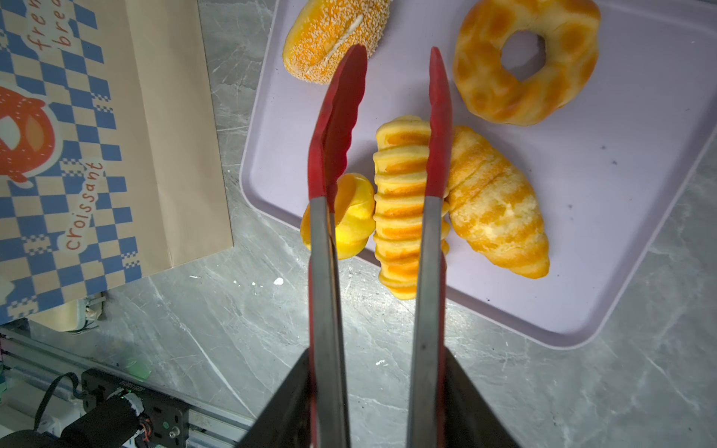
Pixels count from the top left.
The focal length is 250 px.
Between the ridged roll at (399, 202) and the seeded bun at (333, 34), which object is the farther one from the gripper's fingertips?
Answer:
the seeded bun
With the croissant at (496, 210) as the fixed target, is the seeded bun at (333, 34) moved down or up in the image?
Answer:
down
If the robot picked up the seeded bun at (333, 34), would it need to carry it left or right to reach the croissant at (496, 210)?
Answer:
right
